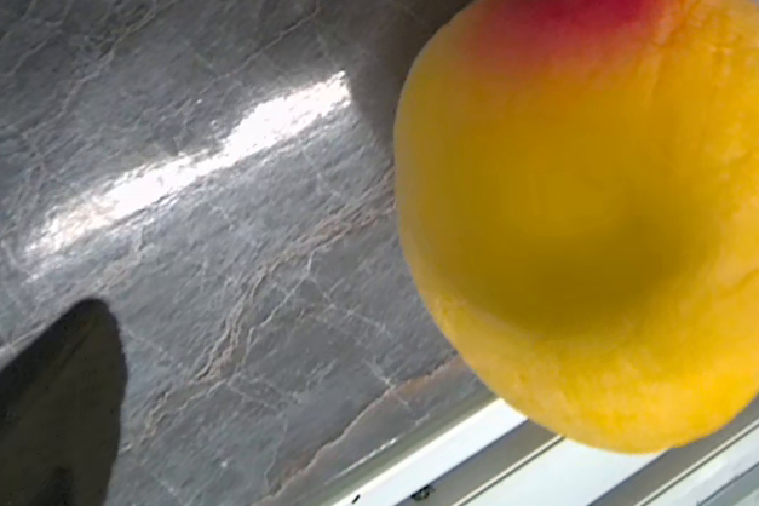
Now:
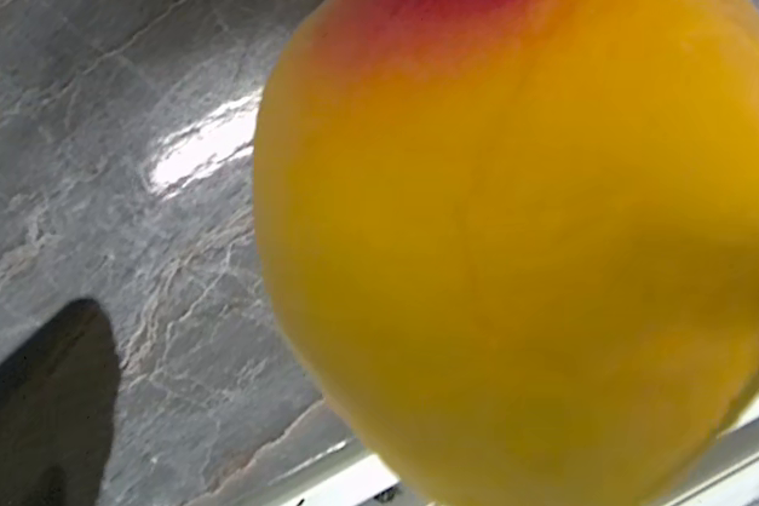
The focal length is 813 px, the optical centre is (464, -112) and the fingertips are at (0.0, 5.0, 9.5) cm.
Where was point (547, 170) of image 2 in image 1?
[679, 142]
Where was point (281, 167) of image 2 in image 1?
[443, 154]
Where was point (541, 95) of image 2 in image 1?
[672, 88]
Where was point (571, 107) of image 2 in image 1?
[694, 97]
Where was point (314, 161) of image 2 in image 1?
[486, 145]
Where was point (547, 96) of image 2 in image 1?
[676, 89]
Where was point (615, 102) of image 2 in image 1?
[724, 94]
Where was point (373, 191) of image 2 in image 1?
[544, 164]
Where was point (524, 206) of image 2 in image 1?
[664, 169]
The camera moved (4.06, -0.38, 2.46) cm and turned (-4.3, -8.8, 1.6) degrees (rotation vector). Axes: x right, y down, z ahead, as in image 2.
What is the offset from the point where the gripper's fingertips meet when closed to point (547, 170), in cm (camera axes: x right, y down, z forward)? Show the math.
In image 1: (679, 142)
Lens distortion: small
With the camera's turn undone = (679, 142) rotated by (4.3, 8.8, -1.6) degrees = (820, 80)
Shift in x = 820 − 547 = 273 px
Pixels from centre = 820 − 464 = 356 px
Depth = (focal length × move right − pixels from centre × move ahead) / shift = (813 × 4.06 − 356 × 2.46) / 273 = (3300.78 − 875.76) / 273 = 2425.02 / 273 = 8.9 cm
Right of the camera ≈ 0.9 cm
Down from the camera ≈ 2.9 cm
From the fingertips = (right, down, depth) − fingertips = (0.9, 2.9, 8.9) − (0.0, 5.0, 9.5) = (0.9, -2.1, -0.6) cm
Is that point where the fingertips would close? no
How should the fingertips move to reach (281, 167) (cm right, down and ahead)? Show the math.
In image 1: (443, 154)
Lens distortion: small
With the camera's turn undone = (443, 154) rotated by (4.3, 8.8, -1.6) degrees = (574, 89)
Shift in x = 574 − 281 = 293 px
Pixels from centre = 574 − 464 = 110 px
Depth = (focal length × move right − pixels from centre × move ahead) / shift = (813 × 4.06 − 110 × 2.46) / 293 = (3300.78 − 270.6) / 293 = 3030.18 / 293 = 10.3 cm
Right of the camera ≈ -2.3 cm
Down from the camera ≈ 3.3 cm
From the fingertips = (right, down, depth) − fingertips = (-2.3, 3.3, 10.3) − (0.0, 5.0, 9.5) = (-2.3, -1.7, 0.8) cm
Is that point where the fingertips would close? maybe
